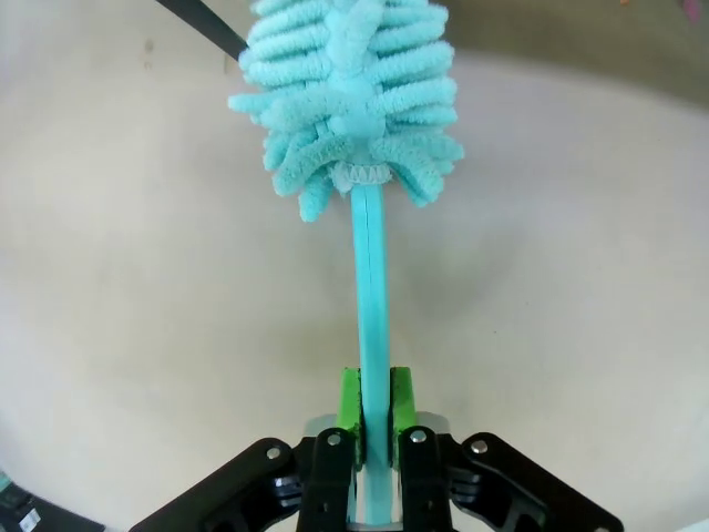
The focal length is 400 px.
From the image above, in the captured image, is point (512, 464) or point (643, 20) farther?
point (643, 20)

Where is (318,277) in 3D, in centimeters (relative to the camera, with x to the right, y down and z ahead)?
(-1.5, 0.0, 23.1)

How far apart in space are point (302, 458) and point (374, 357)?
3.7cm

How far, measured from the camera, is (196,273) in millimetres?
245

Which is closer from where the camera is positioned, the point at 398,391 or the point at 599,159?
the point at 398,391

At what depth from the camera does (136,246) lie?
249 millimetres

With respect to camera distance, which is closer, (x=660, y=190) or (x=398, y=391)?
(x=398, y=391)

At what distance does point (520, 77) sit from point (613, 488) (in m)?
0.293

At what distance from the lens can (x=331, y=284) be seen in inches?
9.06

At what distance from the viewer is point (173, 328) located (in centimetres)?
25.8

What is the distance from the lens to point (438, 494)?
0.078 metres

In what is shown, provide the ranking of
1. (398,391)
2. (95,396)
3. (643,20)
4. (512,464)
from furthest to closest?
1. (95,396)
2. (643,20)
3. (398,391)
4. (512,464)

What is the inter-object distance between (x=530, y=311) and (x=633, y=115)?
13.2cm

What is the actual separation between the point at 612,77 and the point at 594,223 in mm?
87

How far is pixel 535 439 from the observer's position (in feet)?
0.757

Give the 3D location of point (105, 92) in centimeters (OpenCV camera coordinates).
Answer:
(-16.6, -12.9, 22.6)

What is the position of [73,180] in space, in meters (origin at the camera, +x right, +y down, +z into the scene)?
(-0.200, -0.072, 0.247)

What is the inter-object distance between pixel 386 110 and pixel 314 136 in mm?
22

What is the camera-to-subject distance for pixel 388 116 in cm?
11.0

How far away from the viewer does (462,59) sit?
7.40 inches

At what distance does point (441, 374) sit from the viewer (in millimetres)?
232

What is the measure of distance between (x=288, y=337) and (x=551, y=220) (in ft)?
0.550

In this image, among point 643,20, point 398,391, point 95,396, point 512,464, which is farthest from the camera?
point 95,396
